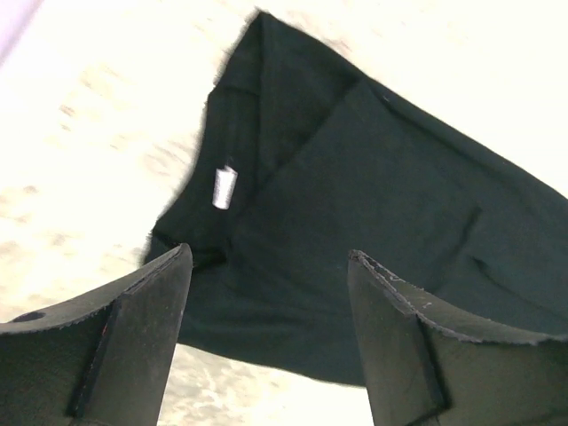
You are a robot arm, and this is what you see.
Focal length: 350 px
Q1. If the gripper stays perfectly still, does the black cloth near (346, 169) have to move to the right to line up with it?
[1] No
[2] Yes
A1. 1

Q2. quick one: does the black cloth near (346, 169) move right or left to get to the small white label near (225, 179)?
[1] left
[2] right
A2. 1

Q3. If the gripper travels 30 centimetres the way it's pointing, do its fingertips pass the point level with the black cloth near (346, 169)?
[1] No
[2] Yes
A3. 2

